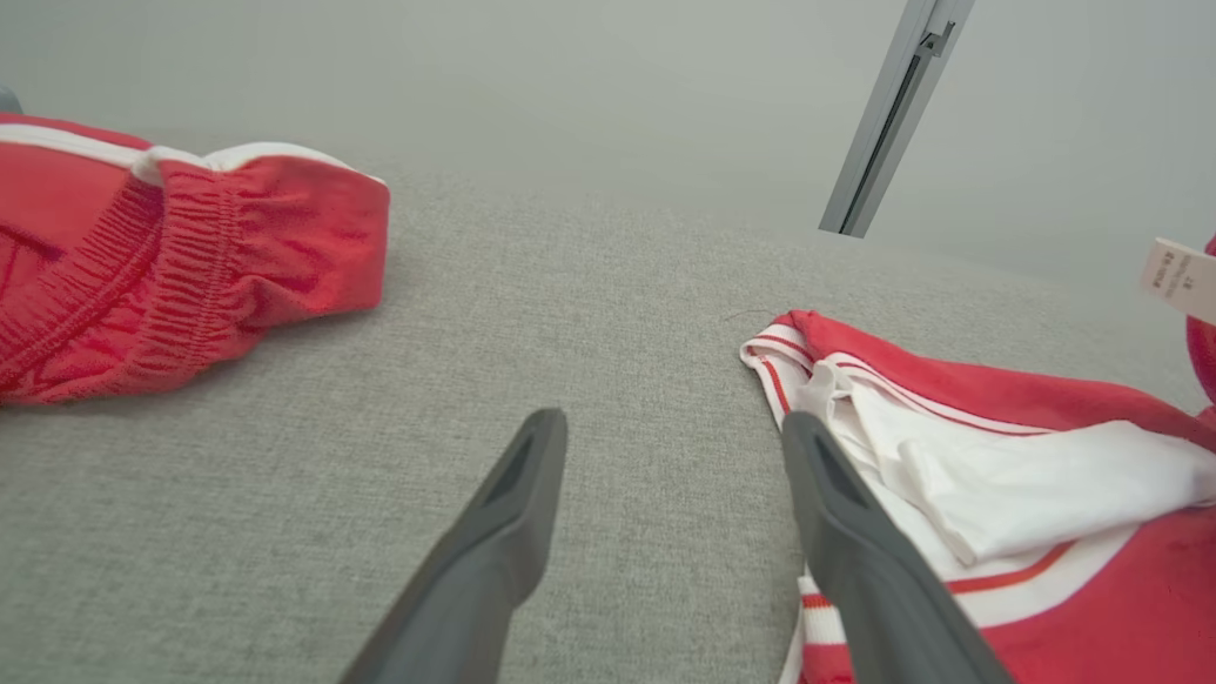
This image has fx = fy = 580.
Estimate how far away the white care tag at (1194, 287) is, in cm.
20.5
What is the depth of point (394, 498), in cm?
16.5
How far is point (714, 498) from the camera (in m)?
0.189
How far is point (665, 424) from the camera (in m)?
0.210
